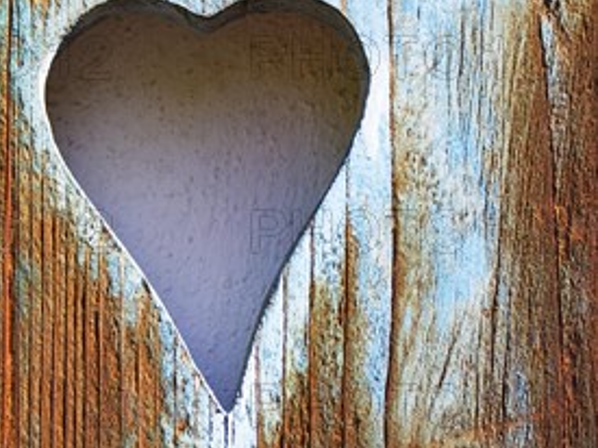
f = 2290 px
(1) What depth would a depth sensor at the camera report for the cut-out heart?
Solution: 673 millimeters
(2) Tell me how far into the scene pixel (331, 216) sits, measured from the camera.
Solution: 629 millimeters
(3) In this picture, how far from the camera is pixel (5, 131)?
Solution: 632 millimeters
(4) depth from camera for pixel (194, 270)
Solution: 670 millimeters
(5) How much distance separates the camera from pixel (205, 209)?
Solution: 673 millimeters
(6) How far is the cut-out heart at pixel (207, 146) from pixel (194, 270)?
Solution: 37 millimeters
